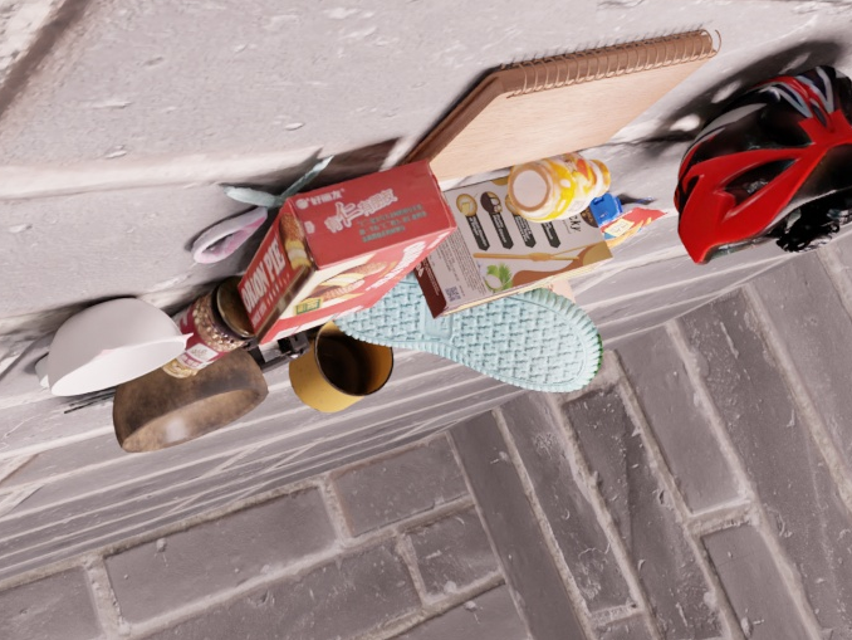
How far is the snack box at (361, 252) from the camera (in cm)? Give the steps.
Edge pixels: (237, 289), (451, 211)
True size ≈ 18.0 cm
Size in pixels = √((451 - 237)² + (289 - 211)²) = 228 px
Focal length ≈ 1150 px
Depth = focal length · true size / size in pixels = 1150 · 18.0 / 228 = 90.8 cm
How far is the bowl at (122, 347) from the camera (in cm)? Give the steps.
Edge pixels: (40, 380), (178, 325)
True size ≈ 12.2 cm
Size in pixels = √((178 - 40)² + (380 - 325)²) = 149 px
Depth = focal length · true size / size in pixels = 1150 · 12.2 / 149 = 94.2 cm
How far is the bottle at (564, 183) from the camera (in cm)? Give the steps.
Edge pixels: (505, 200), (611, 177)
True size ≈ 9.7 cm
Size in pixels = √((611 - 505)² + (200 - 177)²) = 108 px
Depth = focal length · true size / size in pixels = 1150 · 9.7 / 108 = 103.3 cm
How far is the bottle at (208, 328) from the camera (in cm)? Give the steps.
Edge pixels: (161, 368), (249, 320)
True size ≈ 9.0 cm
Size in pixels = √((249 - 161)² + (368 - 320)²) = 100 px
Depth = focal length · true size / size in pixels = 1150 · 9.0 / 100 = 103.5 cm
